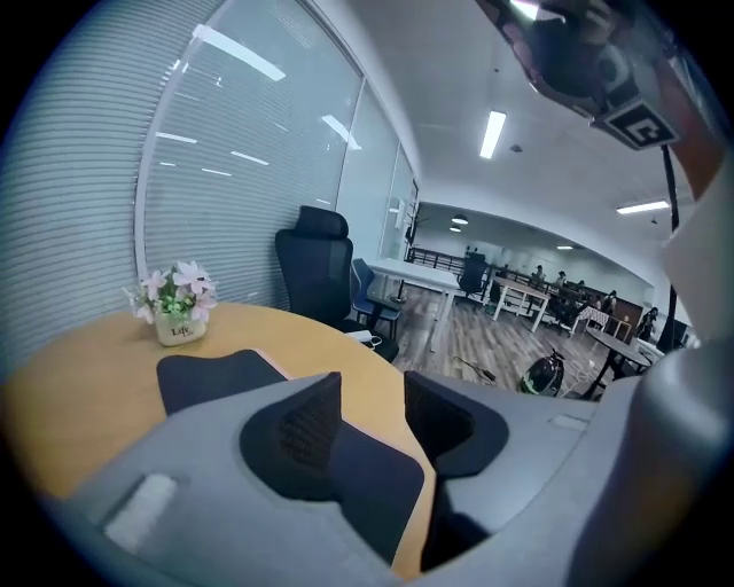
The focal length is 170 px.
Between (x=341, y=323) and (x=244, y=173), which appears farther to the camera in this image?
(x=341, y=323)

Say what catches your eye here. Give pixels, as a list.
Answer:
- mat [212,380]

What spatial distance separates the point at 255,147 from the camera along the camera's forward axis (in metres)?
0.543

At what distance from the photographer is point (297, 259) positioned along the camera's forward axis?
0.891 metres

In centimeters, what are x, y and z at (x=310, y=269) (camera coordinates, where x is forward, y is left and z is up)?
(95.7, 34.5, 11.7)

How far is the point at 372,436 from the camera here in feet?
0.701

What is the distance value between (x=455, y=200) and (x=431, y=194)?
57.5 centimetres

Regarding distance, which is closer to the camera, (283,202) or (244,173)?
(244,173)

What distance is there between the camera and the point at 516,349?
6.413ft

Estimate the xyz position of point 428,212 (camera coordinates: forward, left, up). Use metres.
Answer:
(4.403, -1.603, 2.151)

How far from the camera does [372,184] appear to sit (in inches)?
62.23

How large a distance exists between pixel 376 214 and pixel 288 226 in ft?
4.063

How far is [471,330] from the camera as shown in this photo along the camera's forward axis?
92.77 inches

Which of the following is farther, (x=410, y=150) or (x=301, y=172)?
(x=410, y=150)

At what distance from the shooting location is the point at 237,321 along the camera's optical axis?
427mm

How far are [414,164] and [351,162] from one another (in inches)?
87.12

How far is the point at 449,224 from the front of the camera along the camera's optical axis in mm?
4303

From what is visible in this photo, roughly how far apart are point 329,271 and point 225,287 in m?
0.586
